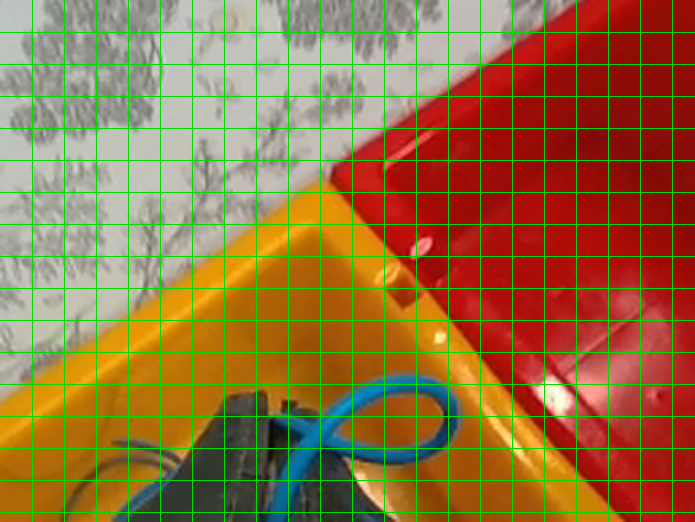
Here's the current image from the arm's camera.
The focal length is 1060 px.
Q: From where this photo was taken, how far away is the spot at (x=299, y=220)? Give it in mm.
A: 249 millimetres.
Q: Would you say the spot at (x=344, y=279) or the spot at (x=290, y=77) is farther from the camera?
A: The spot at (x=290, y=77).
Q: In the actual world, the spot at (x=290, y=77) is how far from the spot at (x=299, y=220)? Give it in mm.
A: 119 millimetres.
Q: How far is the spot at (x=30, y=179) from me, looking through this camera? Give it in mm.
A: 334 millimetres.
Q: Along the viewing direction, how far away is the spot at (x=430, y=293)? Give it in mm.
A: 244 millimetres.
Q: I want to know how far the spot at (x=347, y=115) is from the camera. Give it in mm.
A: 351 millimetres.
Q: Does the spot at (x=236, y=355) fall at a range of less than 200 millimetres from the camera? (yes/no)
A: No.
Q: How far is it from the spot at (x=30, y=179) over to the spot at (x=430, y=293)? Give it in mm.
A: 154 millimetres.
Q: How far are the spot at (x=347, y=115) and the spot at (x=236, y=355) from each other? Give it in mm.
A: 111 millimetres.
